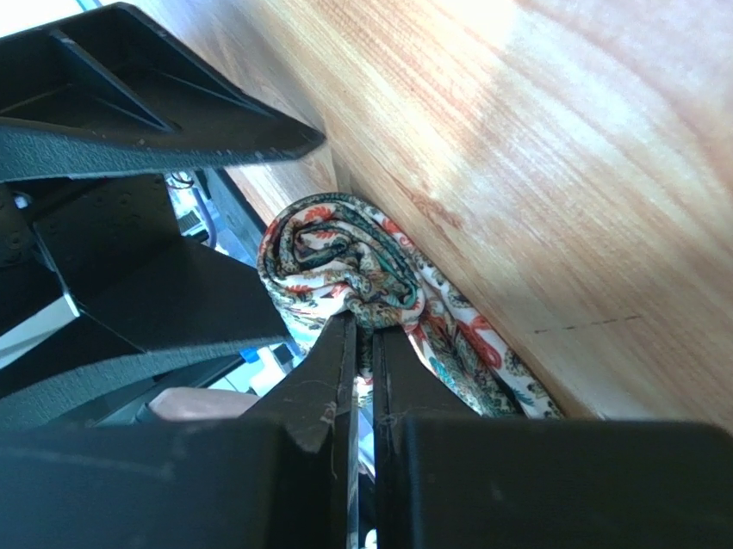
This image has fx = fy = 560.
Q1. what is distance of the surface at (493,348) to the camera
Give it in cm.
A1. Approximately 12.0 centimetres.

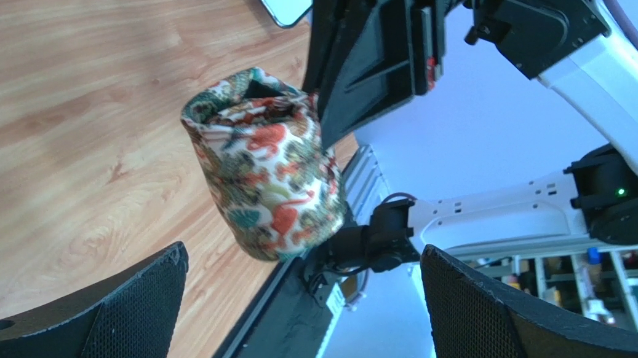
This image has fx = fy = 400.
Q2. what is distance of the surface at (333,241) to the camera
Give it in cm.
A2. Approximately 60.1 centimetres.

